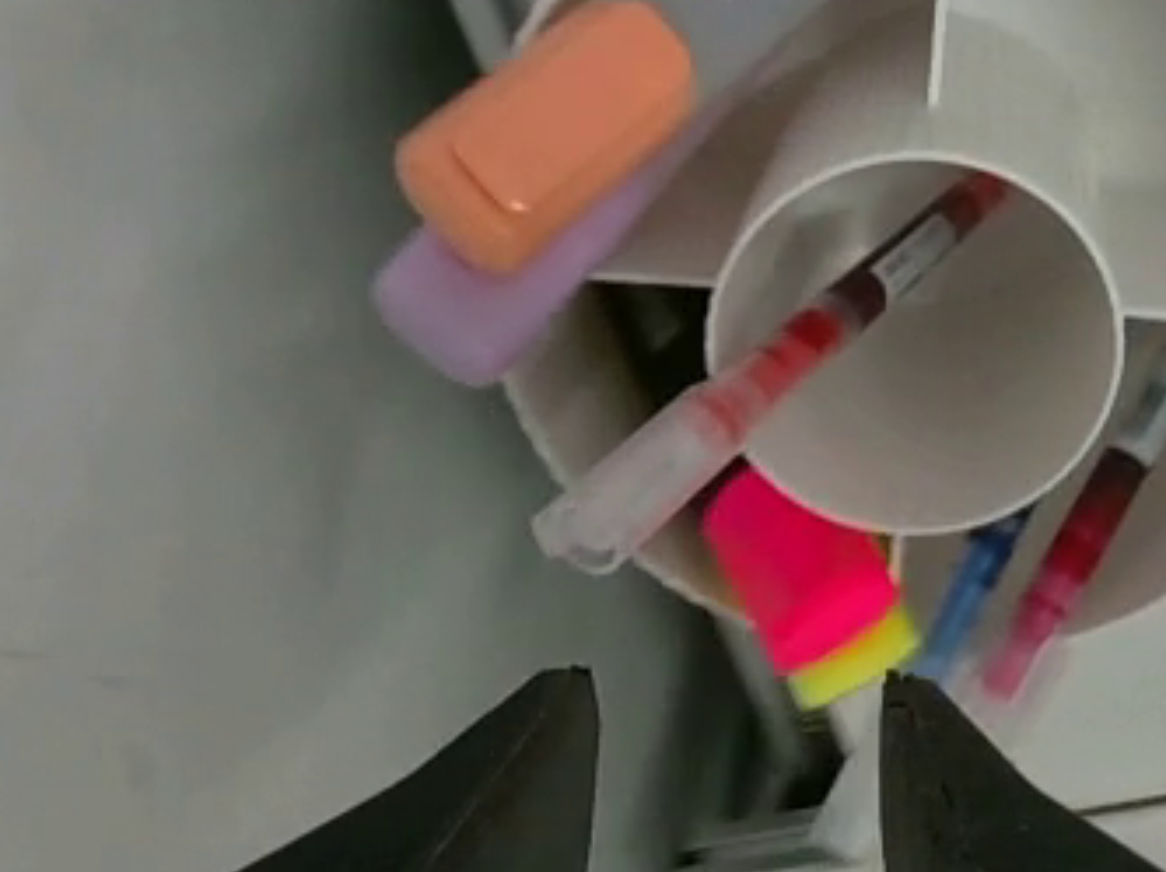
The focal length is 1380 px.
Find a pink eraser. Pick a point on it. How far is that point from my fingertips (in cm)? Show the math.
Where the fingertips would meet: pixel (724, 708), depth ≈ 14.9 cm
Pink eraser: pixel (817, 586), depth ≈ 23.0 cm
Forward = object depth − fingertip depth = 23.0 − 14.9 = 8.1 cm
Right of the fingertips ≈ 1.2 cm
Down from the fingertips ≈ -1.0 cm
Total distance = √(forward² + right² + down²) = √(8.1² + 1.2² + (-1.0)²) = 8.2 cm
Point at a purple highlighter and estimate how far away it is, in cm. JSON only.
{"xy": [474, 323], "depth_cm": 20.5}
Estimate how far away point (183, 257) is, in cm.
30.9
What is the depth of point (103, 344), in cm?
28.0
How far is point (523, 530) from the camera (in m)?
0.44
